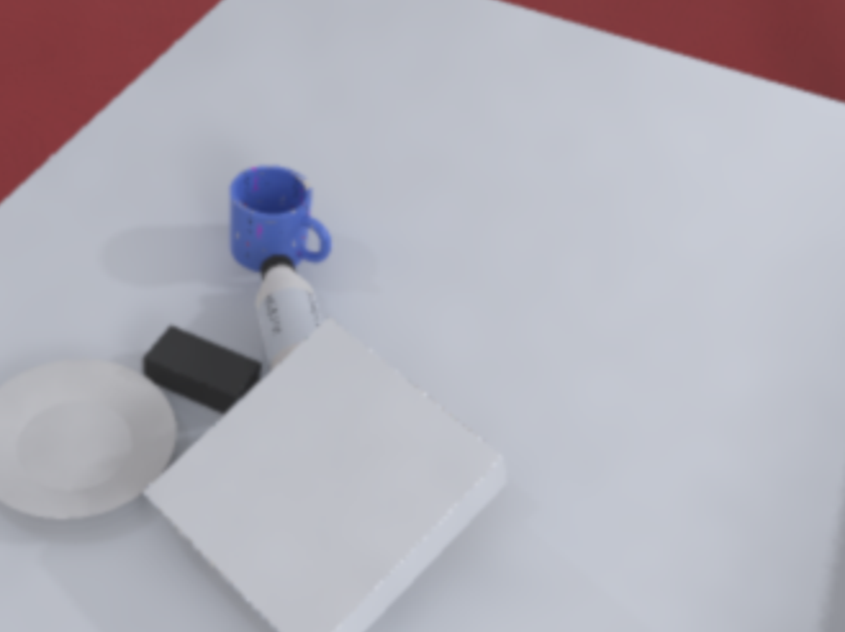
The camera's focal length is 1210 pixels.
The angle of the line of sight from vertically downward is 46°.
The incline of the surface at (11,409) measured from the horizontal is 21°.
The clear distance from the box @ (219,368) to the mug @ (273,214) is 0.11 meters.
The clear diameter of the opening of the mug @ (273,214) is 0.06 meters.
